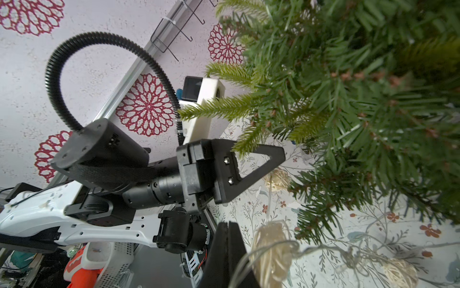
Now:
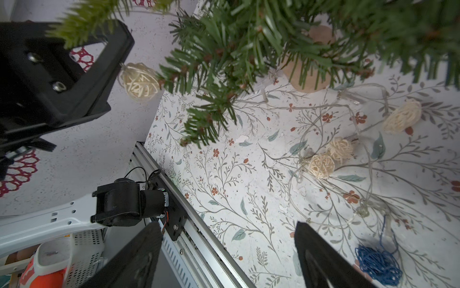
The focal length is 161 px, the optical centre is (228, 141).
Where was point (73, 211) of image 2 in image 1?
[142, 225]
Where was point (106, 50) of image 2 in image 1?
moved
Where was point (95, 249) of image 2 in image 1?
[126, 259]
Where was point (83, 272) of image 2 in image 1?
[111, 278]
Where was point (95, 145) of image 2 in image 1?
hidden
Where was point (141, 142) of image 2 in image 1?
hidden
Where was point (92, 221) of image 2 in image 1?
[153, 240]
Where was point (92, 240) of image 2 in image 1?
[126, 250]
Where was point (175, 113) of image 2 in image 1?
hidden
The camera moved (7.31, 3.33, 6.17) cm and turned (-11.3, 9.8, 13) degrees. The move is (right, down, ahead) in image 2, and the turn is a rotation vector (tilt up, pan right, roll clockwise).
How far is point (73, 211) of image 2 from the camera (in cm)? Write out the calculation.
Same point in image 1: (142, 225)
Lens distortion: small, but non-square pixels can throw off triangulation
Depth by eye: about 30.9 cm
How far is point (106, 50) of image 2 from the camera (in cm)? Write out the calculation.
Same point in image 1: it moved, so can't triangulate
Depth by eye: about 12.2 cm
